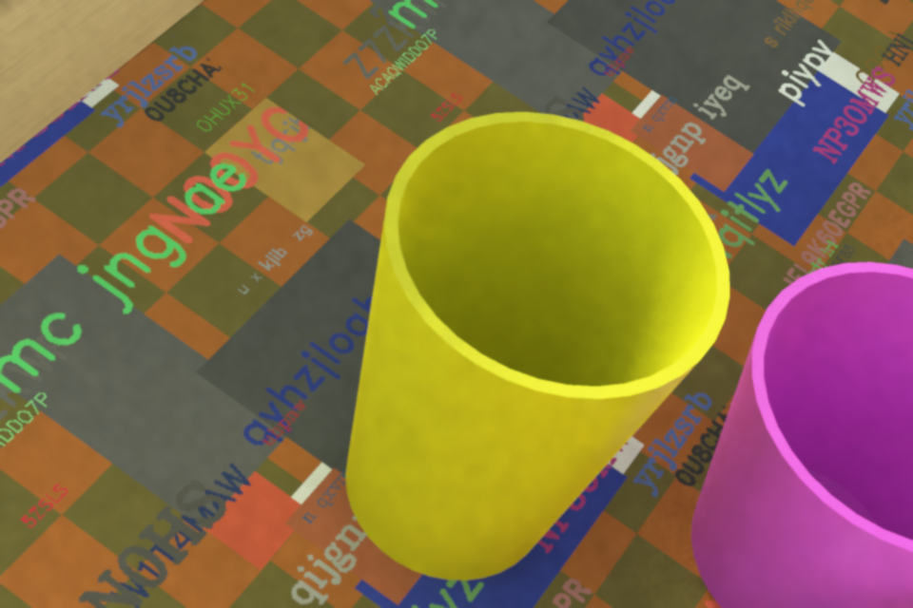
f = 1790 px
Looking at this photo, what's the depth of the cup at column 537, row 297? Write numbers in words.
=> Forty-seven centimetres
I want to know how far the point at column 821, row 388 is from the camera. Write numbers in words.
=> Forty-nine centimetres
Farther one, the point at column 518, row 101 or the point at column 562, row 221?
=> The point at column 518, row 101
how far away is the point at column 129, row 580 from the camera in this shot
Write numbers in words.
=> Forty-five centimetres
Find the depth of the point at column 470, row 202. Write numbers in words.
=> Forty-four centimetres
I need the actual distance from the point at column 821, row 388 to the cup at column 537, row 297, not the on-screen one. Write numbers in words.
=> Nine centimetres
